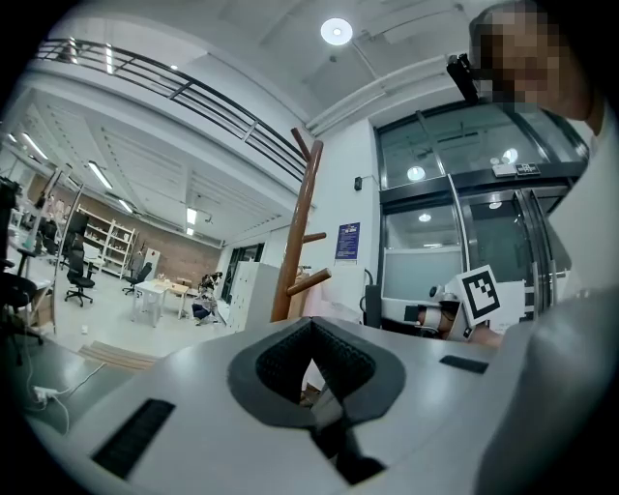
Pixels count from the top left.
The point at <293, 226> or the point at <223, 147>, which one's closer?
point at <293, 226>
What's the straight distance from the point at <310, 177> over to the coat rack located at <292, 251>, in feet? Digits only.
0.6
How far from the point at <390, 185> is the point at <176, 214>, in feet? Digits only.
17.5
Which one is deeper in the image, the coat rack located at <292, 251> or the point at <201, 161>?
point at <201, 161>
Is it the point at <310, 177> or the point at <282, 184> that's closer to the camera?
point at <310, 177>
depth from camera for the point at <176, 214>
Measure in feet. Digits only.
10.9
